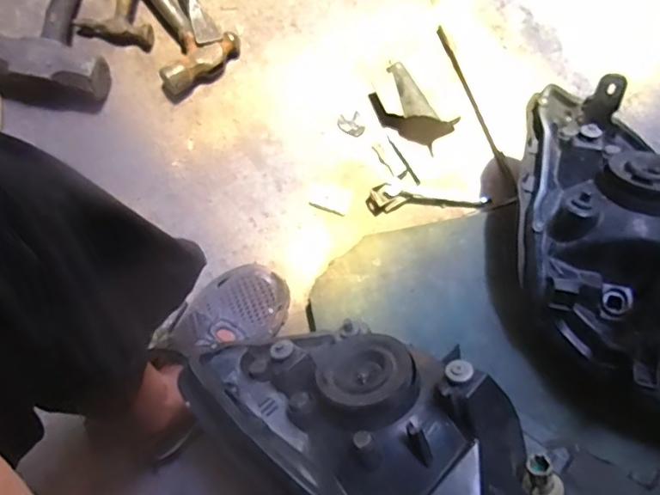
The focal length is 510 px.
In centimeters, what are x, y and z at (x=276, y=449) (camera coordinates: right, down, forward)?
(-4.5, 16.7, 42.6)

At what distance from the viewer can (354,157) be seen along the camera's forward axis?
2.377 feet

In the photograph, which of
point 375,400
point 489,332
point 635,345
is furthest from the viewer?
point 489,332

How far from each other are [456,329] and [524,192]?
0.603 feet

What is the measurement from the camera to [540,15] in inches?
31.26

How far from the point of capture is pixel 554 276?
0.558 meters

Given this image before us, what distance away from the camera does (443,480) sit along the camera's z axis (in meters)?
0.410

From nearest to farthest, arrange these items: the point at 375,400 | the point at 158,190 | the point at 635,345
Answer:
1. the point at 375,400
2. the point at 635,345
3. the point at 158,190

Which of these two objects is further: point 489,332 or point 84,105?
point 84,105

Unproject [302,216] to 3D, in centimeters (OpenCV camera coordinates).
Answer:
(-3.8, -4.3, 70.4)

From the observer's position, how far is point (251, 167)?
71.6 cm

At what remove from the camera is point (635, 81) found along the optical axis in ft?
2.562

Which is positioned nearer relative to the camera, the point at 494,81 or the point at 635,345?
the point at 635,345

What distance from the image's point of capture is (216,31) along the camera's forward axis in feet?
2.401

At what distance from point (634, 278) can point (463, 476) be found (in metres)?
0.303

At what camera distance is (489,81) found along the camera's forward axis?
76.4 cm

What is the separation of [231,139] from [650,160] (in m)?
0.517

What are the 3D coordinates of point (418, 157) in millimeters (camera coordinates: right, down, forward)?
(127, -128, 733)

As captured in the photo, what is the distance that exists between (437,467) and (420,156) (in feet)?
1.460

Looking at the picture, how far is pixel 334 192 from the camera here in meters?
0.710

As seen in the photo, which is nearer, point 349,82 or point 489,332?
point 489,332

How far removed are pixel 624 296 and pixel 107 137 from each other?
26.72 inches

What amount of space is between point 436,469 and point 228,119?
21.02 inches
